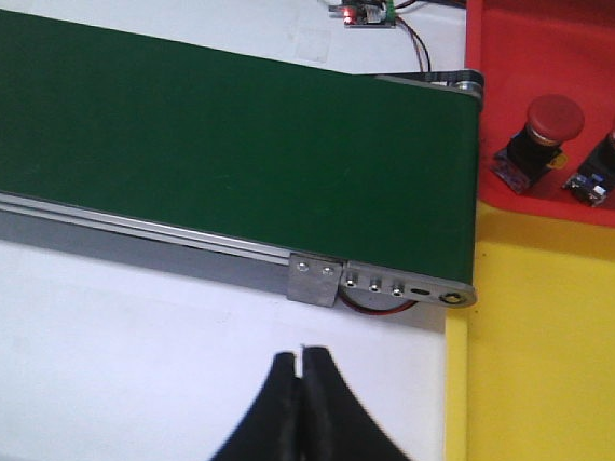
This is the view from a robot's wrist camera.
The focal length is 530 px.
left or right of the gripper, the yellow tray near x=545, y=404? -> Right.
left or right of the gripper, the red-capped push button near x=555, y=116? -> Right.
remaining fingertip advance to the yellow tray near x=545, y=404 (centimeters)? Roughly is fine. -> Roughly 20 cm.
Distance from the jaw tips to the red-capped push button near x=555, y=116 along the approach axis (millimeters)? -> Roughly 274 mm.
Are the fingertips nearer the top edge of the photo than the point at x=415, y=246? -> No.
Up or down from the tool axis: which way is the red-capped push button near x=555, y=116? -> Up.
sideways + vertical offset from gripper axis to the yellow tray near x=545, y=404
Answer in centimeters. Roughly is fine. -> Right: 16 cm, down: 15 cm.
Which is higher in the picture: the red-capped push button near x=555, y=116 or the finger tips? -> The red-capped push button near x=555, y=116.
